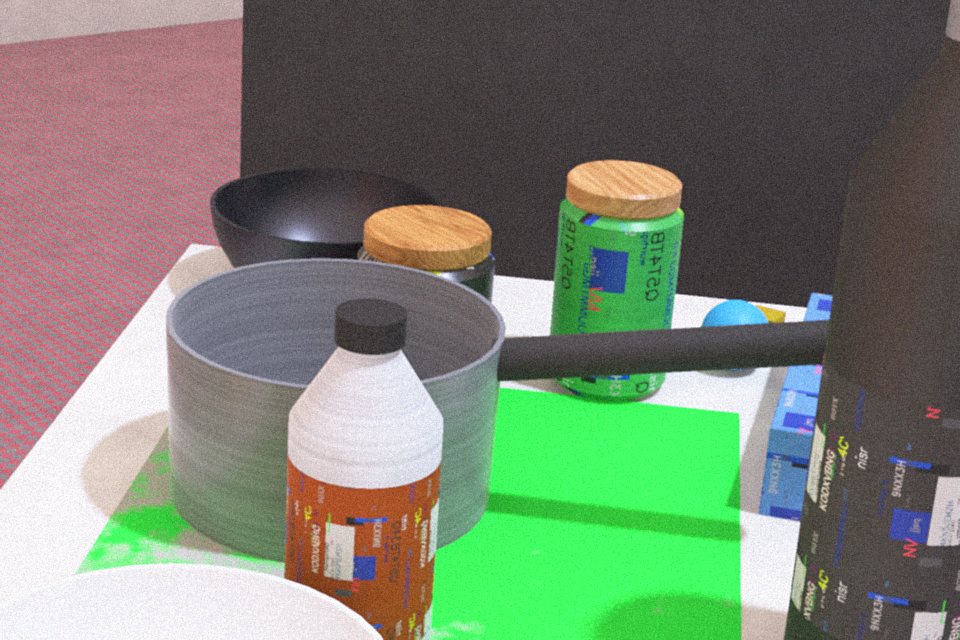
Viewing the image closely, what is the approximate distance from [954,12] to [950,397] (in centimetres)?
15.1

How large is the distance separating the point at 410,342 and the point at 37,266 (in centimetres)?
204.7

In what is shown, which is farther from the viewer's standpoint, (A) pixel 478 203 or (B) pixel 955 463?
(A) pixel 478 203

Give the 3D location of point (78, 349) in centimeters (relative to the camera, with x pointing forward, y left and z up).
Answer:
(271.9, 56.1, -4.1)

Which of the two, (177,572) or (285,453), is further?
(285,453)

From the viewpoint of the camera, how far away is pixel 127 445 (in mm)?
1041

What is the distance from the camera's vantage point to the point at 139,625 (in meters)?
0.81

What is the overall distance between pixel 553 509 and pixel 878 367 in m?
0.27

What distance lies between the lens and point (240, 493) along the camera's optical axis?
92.9 cm

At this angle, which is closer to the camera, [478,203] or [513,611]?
[513,611]

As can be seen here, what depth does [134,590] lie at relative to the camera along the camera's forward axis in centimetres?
80.9

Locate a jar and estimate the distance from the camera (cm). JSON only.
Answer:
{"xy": [616, 262], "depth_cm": 109.4}

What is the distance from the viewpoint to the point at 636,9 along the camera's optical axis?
55.92 inches

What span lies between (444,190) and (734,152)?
222 millimetres

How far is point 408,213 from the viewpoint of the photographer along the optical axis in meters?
1.13

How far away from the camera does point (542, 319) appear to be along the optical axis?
1243 mm

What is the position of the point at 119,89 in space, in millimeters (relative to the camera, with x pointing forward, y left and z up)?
(3916, 726, 464)

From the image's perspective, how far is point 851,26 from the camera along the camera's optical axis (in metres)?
1.41
